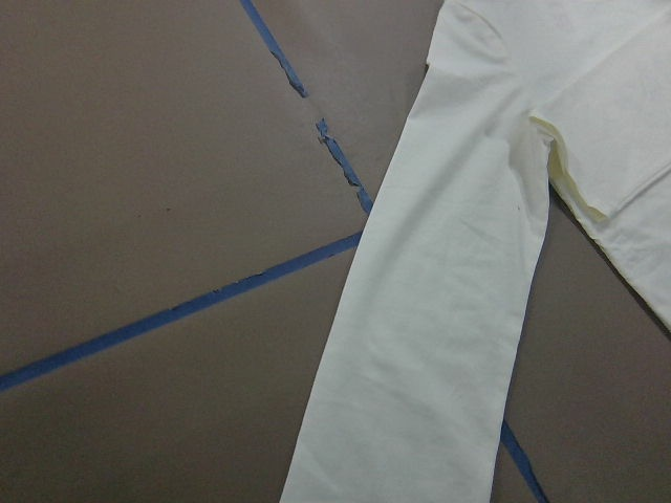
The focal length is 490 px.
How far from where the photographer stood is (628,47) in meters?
0.521

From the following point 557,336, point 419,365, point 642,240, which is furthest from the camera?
point 642,240

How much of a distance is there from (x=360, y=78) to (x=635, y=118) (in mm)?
272

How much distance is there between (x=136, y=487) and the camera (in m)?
0.287

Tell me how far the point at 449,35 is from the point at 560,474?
405 millimetres

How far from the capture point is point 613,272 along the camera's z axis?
39.6cm

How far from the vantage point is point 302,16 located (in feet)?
1.561

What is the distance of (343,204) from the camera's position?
0.391m

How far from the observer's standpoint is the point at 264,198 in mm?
383

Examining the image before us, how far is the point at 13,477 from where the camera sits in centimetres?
28.1

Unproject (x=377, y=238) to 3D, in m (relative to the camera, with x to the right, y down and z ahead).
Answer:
(0.032, -0.012, 0.377)

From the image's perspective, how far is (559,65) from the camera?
0.494 meters

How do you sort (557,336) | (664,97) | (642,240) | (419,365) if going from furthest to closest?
(664,97), (642,240), (557,336), (419,365)

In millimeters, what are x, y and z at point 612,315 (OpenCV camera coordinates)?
(215, 48, 378)

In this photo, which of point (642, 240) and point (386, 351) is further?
point (642, 240)

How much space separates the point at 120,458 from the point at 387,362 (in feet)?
0.583

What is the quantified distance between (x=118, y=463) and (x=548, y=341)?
0.302m

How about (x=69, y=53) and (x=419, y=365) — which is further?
(x=69, y=53)

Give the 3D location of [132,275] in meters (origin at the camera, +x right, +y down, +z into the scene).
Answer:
(-0.143, 0.015, 0.343)

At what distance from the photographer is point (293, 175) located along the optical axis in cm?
39.6

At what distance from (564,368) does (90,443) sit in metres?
0.322

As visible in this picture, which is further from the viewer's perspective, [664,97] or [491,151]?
[664,97]

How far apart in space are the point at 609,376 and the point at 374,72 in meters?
0.323
